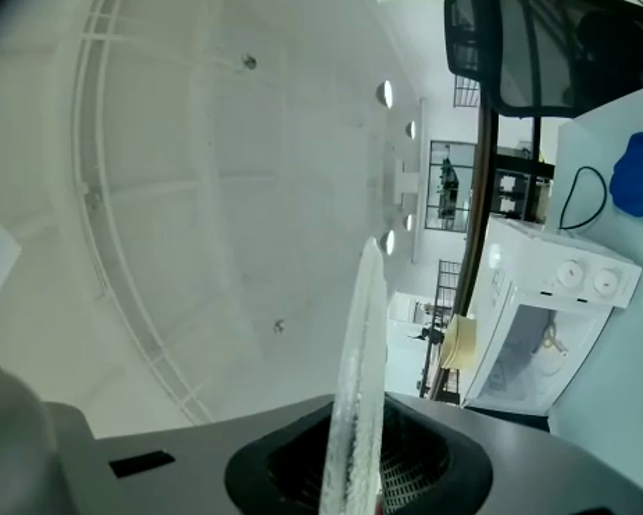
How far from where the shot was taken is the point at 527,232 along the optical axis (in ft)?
0.81

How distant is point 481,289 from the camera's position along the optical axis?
16.94 inches

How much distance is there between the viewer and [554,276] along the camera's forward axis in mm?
198

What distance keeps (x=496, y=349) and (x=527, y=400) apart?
241mm

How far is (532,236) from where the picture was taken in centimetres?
21.6

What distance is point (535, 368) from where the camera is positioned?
328 mm

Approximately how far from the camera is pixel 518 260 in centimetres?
23.9

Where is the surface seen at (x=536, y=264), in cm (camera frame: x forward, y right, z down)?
(21.4, 31.7, -0.2)

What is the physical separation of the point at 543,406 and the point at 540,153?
35.88 inches

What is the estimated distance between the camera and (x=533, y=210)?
57.1 cm

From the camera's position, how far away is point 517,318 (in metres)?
0.45

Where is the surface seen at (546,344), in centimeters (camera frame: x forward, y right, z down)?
(31.2, 56.5, 20.7)

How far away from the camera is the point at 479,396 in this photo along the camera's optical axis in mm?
341

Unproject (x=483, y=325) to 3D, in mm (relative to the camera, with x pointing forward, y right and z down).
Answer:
(352, 350, 142)

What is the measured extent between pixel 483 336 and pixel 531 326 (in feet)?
0.94
